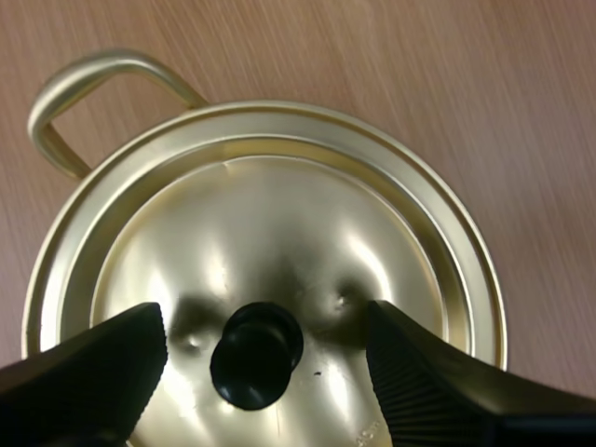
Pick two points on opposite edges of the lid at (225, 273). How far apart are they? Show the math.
Actual span ~ 16.0 cm
Edge pixels: (33, 273), (494, 273)
Span in pixels = 494 - 33 = 461 px
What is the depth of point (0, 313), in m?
0.21
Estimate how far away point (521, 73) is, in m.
0.19
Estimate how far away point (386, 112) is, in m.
0.20
